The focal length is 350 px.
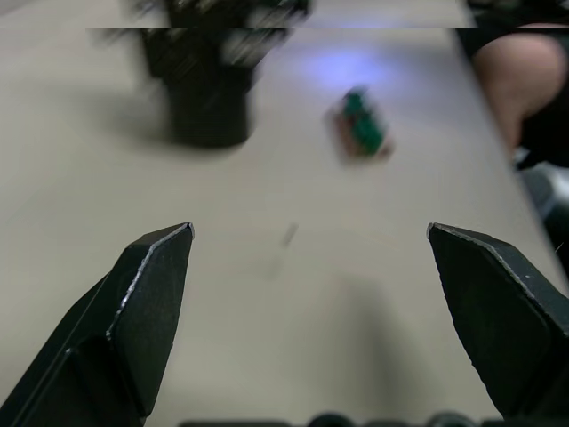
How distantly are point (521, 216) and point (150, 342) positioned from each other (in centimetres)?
17.0

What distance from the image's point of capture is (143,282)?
0.221 ft

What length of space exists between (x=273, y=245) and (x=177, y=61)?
0.310 feet

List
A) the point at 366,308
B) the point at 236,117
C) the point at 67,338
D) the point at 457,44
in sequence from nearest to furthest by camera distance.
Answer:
the point at 67,338 < the point at 366,308 < the point at 236,117 < the point at 457,44

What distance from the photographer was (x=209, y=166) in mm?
182

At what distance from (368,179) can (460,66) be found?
0.173m

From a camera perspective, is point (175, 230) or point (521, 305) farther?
point (175, 230)

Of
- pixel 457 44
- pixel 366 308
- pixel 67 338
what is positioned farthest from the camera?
pixel 457 44

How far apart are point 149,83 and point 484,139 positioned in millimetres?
191

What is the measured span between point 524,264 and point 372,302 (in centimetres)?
6.2

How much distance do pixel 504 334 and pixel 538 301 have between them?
11mm

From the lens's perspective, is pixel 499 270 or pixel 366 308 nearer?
pixel 499 270

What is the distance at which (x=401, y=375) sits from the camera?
0.347 feet

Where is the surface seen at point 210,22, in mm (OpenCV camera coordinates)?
(-32, -81, 148)

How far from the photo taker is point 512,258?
0.071m

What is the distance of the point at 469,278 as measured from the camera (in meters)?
0.080

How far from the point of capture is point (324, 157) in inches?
7.43

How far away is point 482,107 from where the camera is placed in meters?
0.231

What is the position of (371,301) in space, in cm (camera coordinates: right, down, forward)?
(3.2, 3.3, 12.5)

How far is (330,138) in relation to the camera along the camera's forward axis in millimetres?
201

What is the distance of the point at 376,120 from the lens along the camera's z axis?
0.195m

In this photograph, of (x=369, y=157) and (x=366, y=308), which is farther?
(x=369, y=157)

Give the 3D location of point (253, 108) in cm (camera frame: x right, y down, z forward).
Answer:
(-1.9, -6.6, 22.2)
